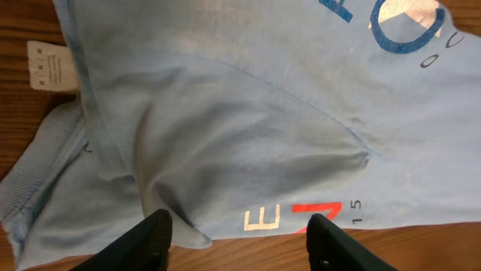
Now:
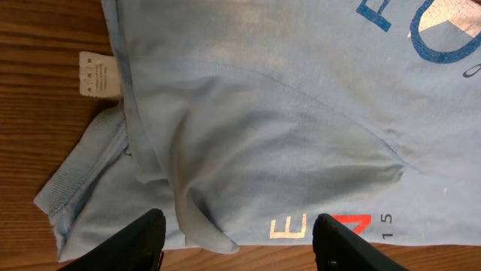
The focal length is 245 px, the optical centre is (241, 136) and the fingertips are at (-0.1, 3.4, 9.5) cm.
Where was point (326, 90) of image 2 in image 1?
[292, 80]
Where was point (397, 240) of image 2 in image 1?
[366, 224]
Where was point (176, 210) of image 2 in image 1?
[143, 207]
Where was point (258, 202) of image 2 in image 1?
[229, 194]
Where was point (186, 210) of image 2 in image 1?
[152, 206]
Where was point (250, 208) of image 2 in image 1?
[221, 201]
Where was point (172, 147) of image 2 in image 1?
[136, 142]
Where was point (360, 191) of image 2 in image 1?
[329, 179]
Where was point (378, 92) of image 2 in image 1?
[343, 81]
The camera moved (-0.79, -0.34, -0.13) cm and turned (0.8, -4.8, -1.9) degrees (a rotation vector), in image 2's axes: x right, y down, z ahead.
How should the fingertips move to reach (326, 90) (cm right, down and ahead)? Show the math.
In image 1: (292, 80)
Lens distortion: small
Without the rotation = (292, 80) rotated by (-0.8, 4.8, 1.9) degrees = (315, 85)
Parallax in x = 315 - 326 = -11 px
Pixels from centre = 315 - 241 = 74 px
Depth = (focal length * move right - pixels from centre * move ahead) / parallax = (245 * (-0.79) - 74 * (-0.13)) / (-11) = (-193.55 - (-9.62)) / (-11) = -183.93 / (-11) = 16.7 cm
Right of the camera = (x - centre x) * depth / focal length = (326 - 241) * 16.7 / 245 = 5.8 cm
Down from the camera = (y - centre y) * depth / focal length = (90 - 136) * 16.7 / 245 = -3.1 cm
Offset = (right, down, depth) - fingertips = (5.8, -3.1, 16.7) - (-0.1, 3.4, 9.5) = (5.9, -6.5, 7.2) cm
Is that point where the fingertips would close? no
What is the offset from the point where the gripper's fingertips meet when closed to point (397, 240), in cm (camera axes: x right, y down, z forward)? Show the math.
In image 1: (366, 224)
Lens distortion: small
Without the rotation = (366, 224) rotated by (-0.8, 4.8, 1.9) degrees = (391, 237)
Parallax in x = 391 - 397 = -6 px, too small to triangulate
Estimated depth ~ 25.0 cm
Right of the camera ~ 16.1 cm
Down from the camera ~ 10.8 cm
Offset = (right, down, depth) - fingertips = (16.1, 10.8, 25.0) - (-0.1, 3.4, 9.5) = (16.2, 7.4, 15.5) cm
Is that point where the fingertips would close? no
